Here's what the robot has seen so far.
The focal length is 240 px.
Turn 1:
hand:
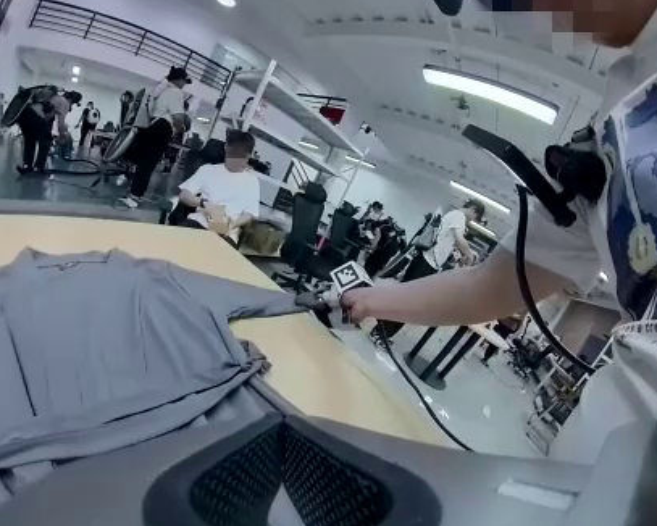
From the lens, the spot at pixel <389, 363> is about 2.26 metres away.
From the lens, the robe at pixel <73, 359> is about 0.18 metres away.
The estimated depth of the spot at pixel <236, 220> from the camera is 1.60 metres.
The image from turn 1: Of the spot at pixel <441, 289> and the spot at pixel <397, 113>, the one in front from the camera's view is the spot at pixel <441, 289>.
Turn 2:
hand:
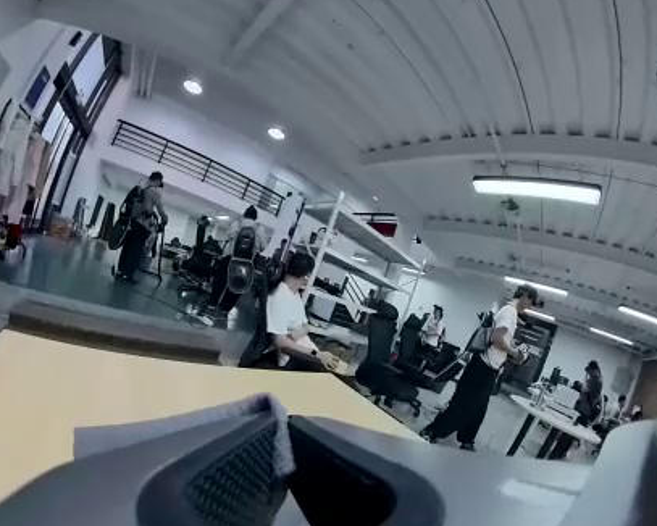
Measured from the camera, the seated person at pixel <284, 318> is 1.57 metres away.
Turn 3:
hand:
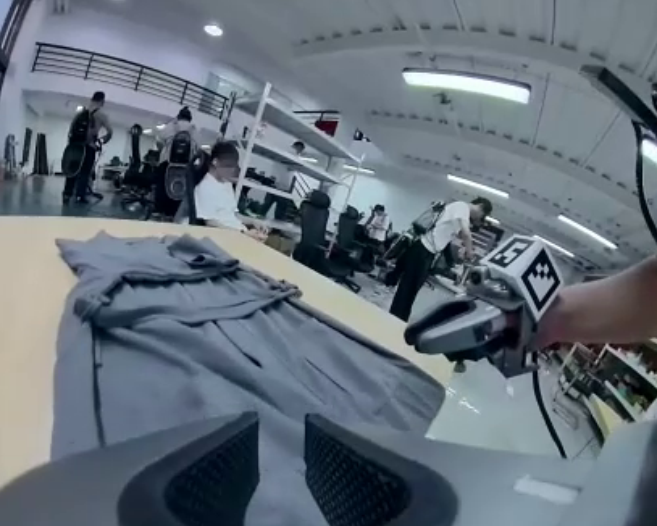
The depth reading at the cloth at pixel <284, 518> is 0.11 metres.
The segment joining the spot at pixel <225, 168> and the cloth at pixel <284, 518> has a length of 1.97 metres.
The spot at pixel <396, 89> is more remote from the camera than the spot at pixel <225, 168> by 1.41 metres.
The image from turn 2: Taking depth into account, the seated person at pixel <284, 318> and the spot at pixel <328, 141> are 2.35 metres apart.
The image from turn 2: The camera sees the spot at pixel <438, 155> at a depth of 2.41 metres.
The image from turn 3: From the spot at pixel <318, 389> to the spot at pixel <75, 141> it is 4.08 metres.
